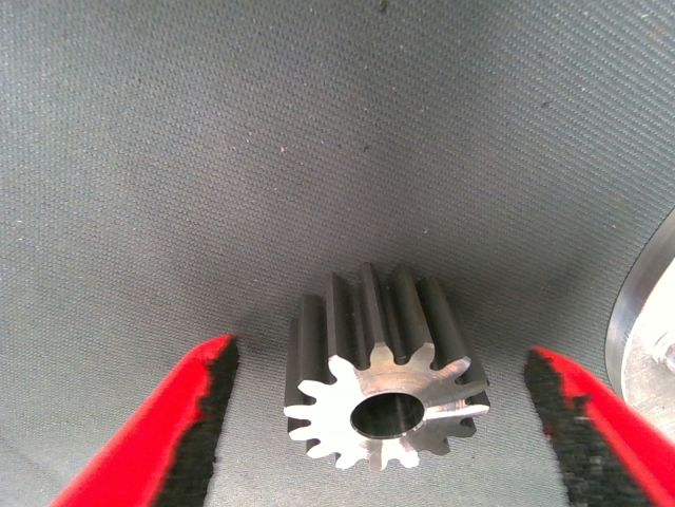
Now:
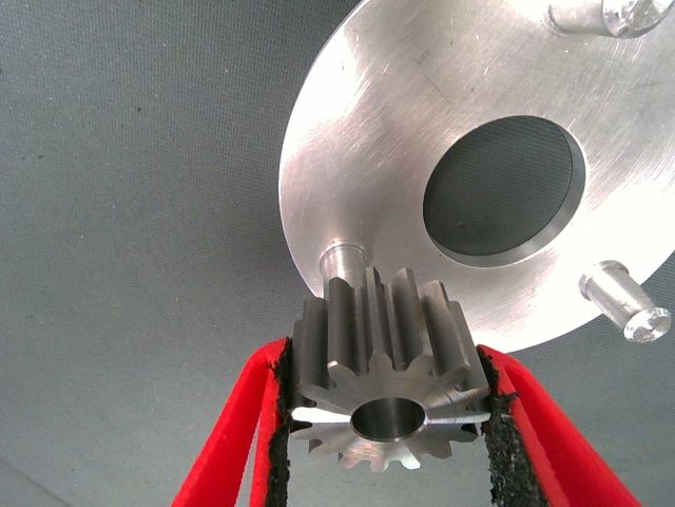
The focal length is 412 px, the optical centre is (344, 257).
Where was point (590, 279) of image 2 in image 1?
out of view
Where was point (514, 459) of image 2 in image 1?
on the gripper
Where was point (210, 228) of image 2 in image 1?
[533, 275]
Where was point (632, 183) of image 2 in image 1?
out of view
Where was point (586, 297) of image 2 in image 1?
out of view
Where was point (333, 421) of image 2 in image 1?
moved
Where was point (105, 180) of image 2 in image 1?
[440, 192]
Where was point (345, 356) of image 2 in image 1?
on the gripper
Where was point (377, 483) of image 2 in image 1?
out of view
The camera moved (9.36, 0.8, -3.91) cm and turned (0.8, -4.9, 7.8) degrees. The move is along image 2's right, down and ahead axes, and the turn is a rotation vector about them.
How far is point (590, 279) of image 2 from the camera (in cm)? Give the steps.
Same point in image 1: out of view, so can't triangulate
Estimated depth ≈ 13.9 cm
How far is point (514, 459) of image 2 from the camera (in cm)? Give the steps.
Same point in image 1: it moves with the camera, so can't triangulate
Estimated depth ≈ 7.1 cm
